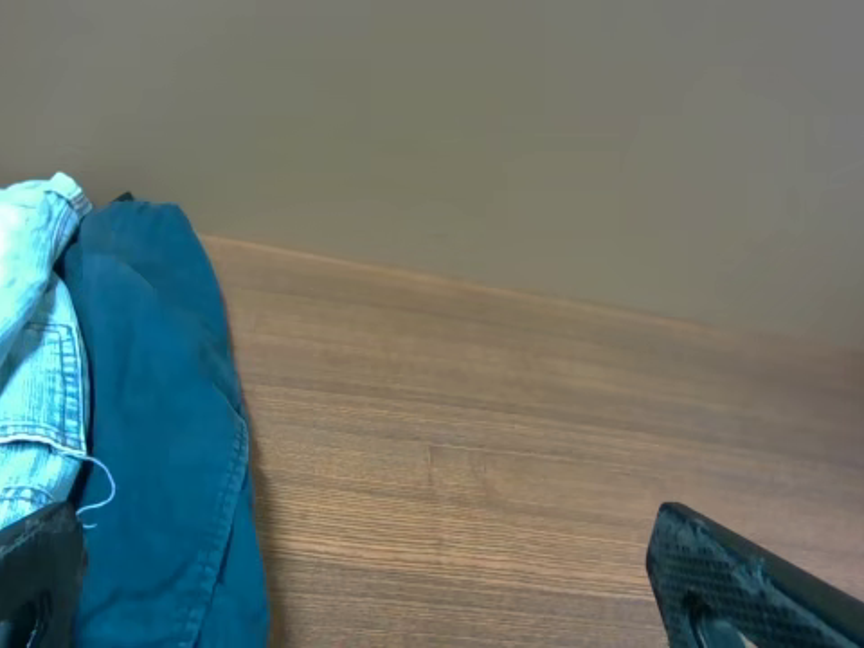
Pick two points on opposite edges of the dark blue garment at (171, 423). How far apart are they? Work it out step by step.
Actual span ≈ 7.3 cm
Edge pixels: (93, 427), (248, 421)
Span in pixels = √((248 − 93)² + (427 − 421)²) = 155 px
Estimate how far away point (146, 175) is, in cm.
57.6
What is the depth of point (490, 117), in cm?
54.7
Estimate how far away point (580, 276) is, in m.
0.641
